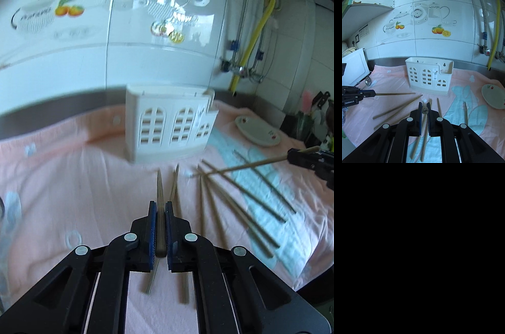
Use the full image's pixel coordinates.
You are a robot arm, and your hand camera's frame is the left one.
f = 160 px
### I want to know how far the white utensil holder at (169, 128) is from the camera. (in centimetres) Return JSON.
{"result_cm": 28.1}

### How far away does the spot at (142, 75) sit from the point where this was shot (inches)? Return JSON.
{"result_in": 13.7}

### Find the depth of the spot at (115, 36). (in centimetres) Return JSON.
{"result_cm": 24.5}

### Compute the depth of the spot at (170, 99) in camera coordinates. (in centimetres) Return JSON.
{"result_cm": 24.0}

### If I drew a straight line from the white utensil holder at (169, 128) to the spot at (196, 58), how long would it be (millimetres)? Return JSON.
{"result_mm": 278}

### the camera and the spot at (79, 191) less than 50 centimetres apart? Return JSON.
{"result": true}

